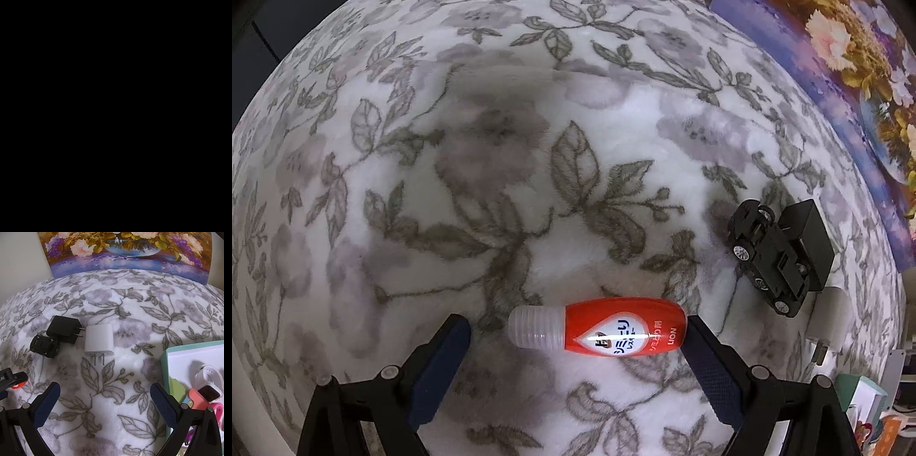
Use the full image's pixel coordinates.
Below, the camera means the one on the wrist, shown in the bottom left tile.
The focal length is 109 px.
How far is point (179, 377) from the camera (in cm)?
12.6
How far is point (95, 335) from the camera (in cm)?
15.1
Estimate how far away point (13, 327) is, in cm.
25.9
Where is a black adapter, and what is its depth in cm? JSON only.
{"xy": [65, 328], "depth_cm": 16.7}
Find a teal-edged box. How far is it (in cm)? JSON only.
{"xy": [166, 367], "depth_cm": 11.2}
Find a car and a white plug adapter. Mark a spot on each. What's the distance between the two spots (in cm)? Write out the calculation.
Car: pixel (44, 347), depth ≈ 16.2 cm
White plug adapter: pixel (98, 340), depth ≈ 14.7 cm
Difference in the image plane ≈ 9.2 cm
Depth difference = 16.2 − 14.7 = 1.5 cm
Distance = √(difference in the image plane² + depth difference²) = √(9.2² + 1.5²) = 9.3 cm
